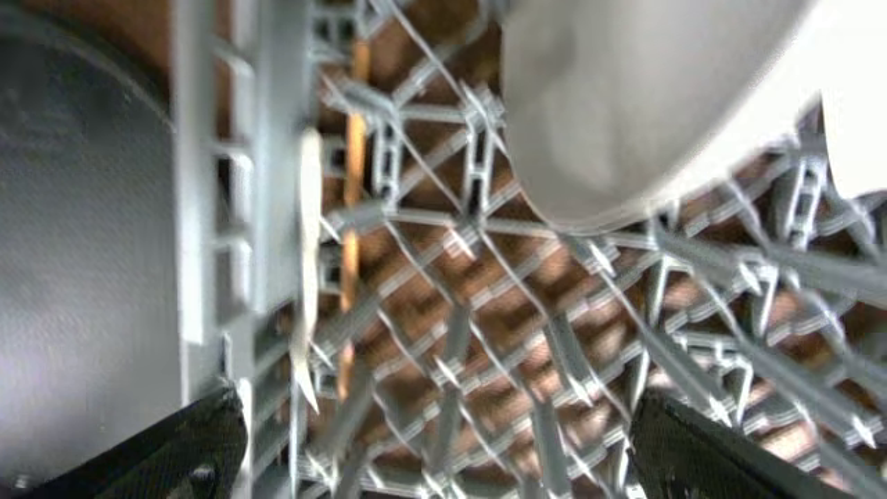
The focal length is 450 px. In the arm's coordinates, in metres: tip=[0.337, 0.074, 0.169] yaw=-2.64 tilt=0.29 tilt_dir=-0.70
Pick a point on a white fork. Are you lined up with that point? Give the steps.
White fork: at (306, 277)
Where the gripper would land: (472, 263)
Offset right in the picture ≈ -0.096 m
Offset up in the picture ≈ -0.008 m
Picture right, in the arm's axes = (cos(yaw), sin(yaw)) = (cos(-2.64), sin(-2.64)) = (-0.877, -0.481)
Picture up, in the arm's axes = (-sin(yaw), cos(yaw)) = (0.481, -0.877)
Move = offset right × picture right + offset up × picture up = -0.096 × (-0.877, -0.481) + (-0.008) × (0.481, -0.877) = (0.080, 0.053) m
Goal = tip + move = (0.337, 0.074) + (0.080, 0.053) = (0.417, 0.127) m
Length of the move = √(0.080² + 0.053²) = 0.096 m
Lined up (within 0.02 m)? 0.096 ≥ 0.02, so no
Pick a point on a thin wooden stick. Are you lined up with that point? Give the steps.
Thin wooden stick: at (355, 155)
Where the gripper would land: (472, 263)
Offset right in the picture ≈ -0.063 m
Offset up in the picture ≈ 0.061 m
Picture right, in the arm's axes = (cos(yaw), sin(yaw)) = (cos(-2.64), sin(-2.64)) = (-0.877, -0.481)
Picture up, in the arm's axes = (-sin(yaw), cos(yaw)) = (0.481, -0.877)
Move = offset right × picture right + offset up × picture up = -0.063 × (-0.877, -0.481) + 0.061 × (0.481, -0.877) = (0.085, -0.023) m
Goal = tip + move = (0.337, 0.074) + (0.085, -0.023) = (0.422, 0.051) m
Length of the move = √(0.085² + (-0.023)²) = 0.088 m
Lined up (within 0.02 m)? 0.088 ≥ 0.02, so no
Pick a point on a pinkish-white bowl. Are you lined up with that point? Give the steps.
Pinkish-white bowl: at (638, 96)
Where the gripper would land: (472, 263)
Offset right in the picture ≈ 0.050 m
Offset up in the picture ≈ 0.072 m
Picture right, in the arm's axes = (cos(yaw), sin(yaw)) = (cos(-2.64), sin(-2.64)) = (-0.877, -0.481)
Picture up, in the arm's axes = (-sin(yaw), cos(yaw)) = (0.481, -0.877)
Move = offset right × picture right + offset up × picture up = 0.050 × (-0.877, -0.481) + 0.072 × (0.481, -0.877) = (-0.009, -0.087) m
Goal = tip + move = (0.337, 0.074) + (-0.009, -0.087) = (0.328, -0.013) m
Length of the move = √((-0.009)² + (-0.087)²) = 0.087 m
Lined up (within 0.02 m)? 0.087 ≥ 0.02, so no
